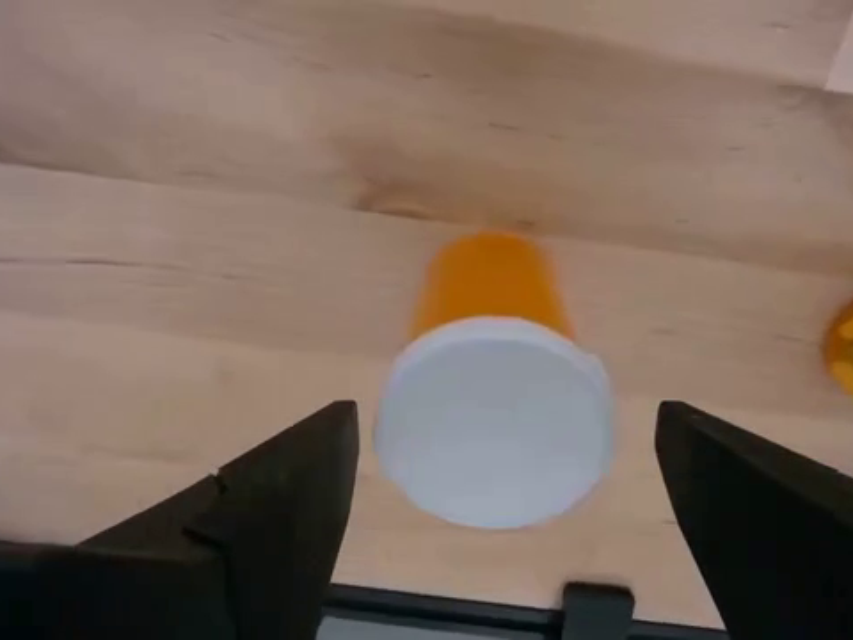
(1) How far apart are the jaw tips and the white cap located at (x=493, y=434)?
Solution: It measures 0.6 cm.
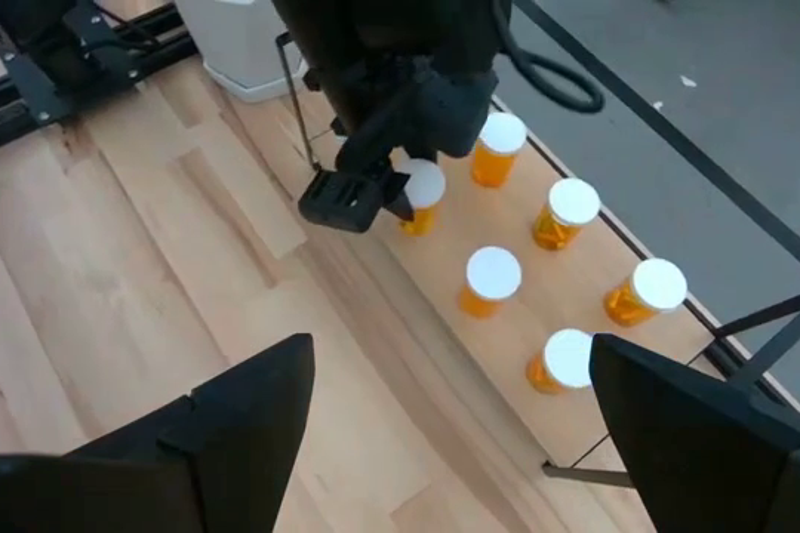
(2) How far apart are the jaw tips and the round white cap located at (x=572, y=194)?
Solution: It measures 34.9 cm.
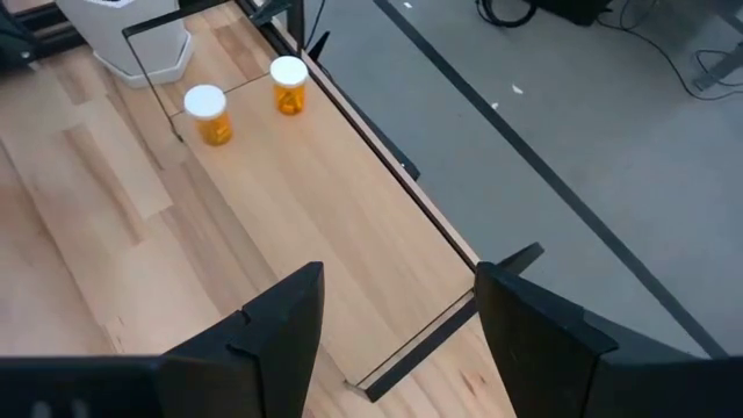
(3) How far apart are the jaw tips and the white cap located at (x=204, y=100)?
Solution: It measures 40.2 cm.
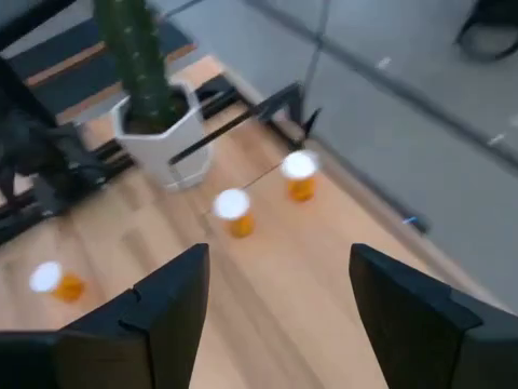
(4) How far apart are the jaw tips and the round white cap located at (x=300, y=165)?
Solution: It measures 37.6 cm.
